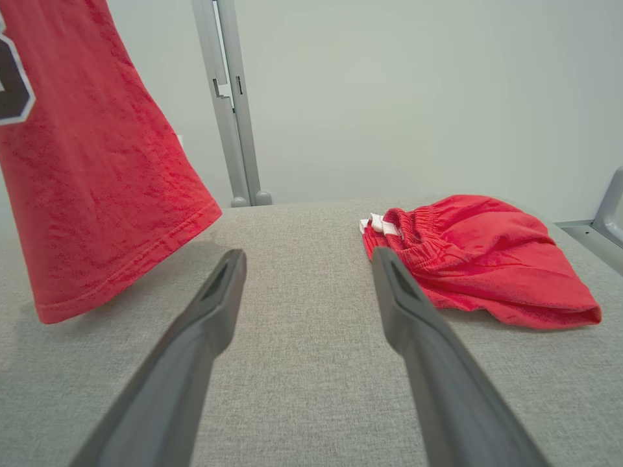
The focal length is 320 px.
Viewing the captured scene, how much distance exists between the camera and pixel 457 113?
70.2 centimetres

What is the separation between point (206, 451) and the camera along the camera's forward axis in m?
0.18

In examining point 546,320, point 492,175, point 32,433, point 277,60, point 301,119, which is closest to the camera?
point 32,433

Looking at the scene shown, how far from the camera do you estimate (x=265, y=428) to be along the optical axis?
0.19 m

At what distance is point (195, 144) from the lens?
2.238 ft

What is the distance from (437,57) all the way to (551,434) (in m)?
0.66

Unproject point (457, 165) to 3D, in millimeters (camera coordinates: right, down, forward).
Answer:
(346, -162, 767)

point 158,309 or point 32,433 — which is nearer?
point 32,433

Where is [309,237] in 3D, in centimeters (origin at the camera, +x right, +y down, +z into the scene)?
(-0.2, 0.4, 35.8)

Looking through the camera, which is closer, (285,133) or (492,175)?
(285,133)

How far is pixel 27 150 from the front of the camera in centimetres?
19.1

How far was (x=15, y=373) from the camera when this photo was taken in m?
0.22

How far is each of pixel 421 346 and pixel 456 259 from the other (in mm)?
190

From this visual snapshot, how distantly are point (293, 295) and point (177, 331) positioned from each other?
0.677 feet

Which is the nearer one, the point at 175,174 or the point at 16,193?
the point at 16,193

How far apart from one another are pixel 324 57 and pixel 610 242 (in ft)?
2.96

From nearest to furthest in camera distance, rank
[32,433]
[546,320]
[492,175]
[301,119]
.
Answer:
[32,433] < [546,320] < [301,119] < [492,175]

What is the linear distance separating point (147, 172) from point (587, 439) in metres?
0.35

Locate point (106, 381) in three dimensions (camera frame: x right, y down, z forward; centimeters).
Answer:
(-14.1, 10.2, 21.1)

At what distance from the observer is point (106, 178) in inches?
9.32

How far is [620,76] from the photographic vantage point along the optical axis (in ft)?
2.24

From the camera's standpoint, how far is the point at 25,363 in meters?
0.22

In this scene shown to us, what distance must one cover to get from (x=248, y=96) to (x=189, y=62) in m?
0.13
